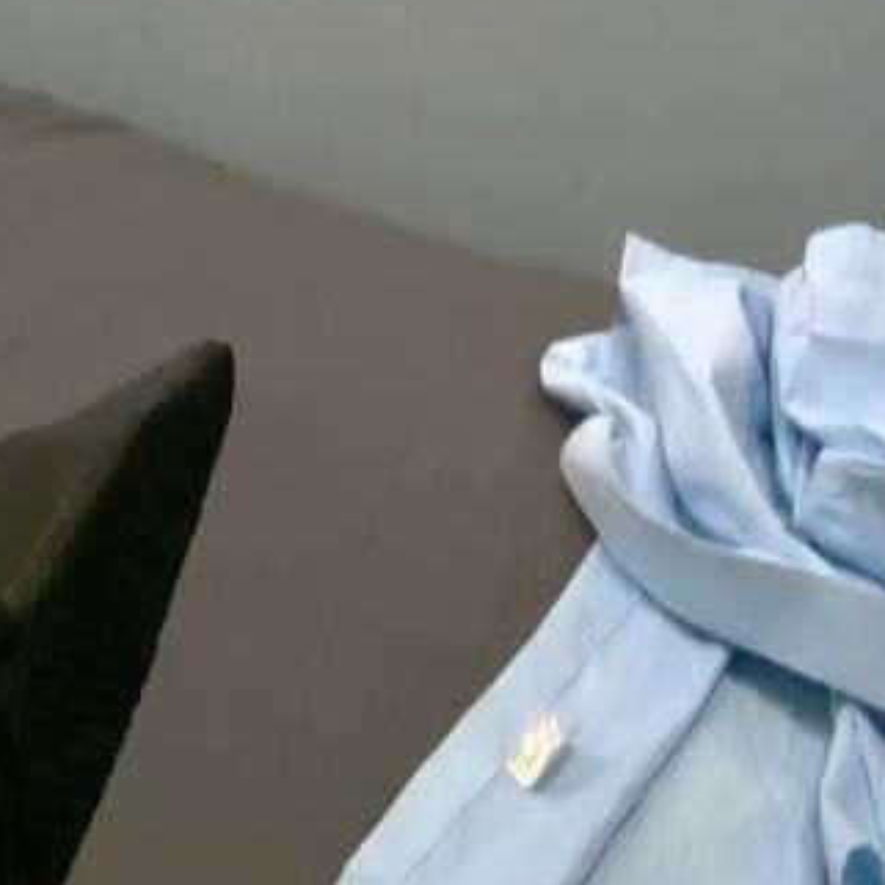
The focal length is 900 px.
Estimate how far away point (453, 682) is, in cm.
39.0
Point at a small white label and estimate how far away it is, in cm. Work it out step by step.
Pixel: (530, 759)
Edges: (515, 782), (559, 721)
Size in pixels = sqrt((559 - 515)**2 + (782 - 721)**2) = 75 px
True size ~ 2.9 cm
Depth = focal length * true size / size in pixels = 900 * 2.9 / 75 = 34.8 cm
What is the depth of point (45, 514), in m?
0.089
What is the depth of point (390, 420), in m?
0.516
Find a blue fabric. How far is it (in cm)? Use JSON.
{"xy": [825, 759], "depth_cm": 39.7}
